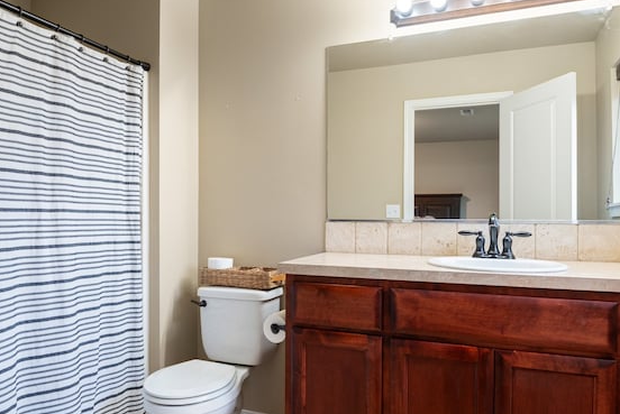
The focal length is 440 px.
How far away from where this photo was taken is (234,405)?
73.1 inches

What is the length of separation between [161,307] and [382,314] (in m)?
1.25

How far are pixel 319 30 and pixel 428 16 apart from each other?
548mm

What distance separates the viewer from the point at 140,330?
2.16 metres

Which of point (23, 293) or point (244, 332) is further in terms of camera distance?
point (244, 332)

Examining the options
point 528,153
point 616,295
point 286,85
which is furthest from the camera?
point 286,85

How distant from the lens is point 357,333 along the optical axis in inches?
62.1

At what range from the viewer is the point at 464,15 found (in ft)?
6.50

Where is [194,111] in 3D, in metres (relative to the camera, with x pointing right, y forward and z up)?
(-0.66, 2.50, 0.54)

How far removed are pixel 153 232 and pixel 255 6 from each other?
1.34 metres

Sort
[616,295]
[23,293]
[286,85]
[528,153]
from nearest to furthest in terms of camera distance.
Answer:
[616,295]
[23,293]
[528,153]
[286,85]

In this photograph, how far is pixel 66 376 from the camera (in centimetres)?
172

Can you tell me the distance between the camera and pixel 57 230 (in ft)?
5.72

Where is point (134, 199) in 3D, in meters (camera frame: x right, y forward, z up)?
(-0.87, 2.15, 0.04)

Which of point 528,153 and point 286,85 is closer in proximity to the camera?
point 528,153

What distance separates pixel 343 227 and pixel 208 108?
1.05m

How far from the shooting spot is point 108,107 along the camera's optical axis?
2034 mm

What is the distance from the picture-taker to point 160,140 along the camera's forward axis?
2251 millimetres

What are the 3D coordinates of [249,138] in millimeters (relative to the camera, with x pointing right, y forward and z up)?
(-331, 2407, 375)

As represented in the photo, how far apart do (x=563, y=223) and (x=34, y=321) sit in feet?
7.11

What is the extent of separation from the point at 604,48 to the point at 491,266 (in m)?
1.03

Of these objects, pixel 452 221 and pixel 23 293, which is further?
pixel 452 221

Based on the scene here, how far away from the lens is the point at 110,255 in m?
2.02
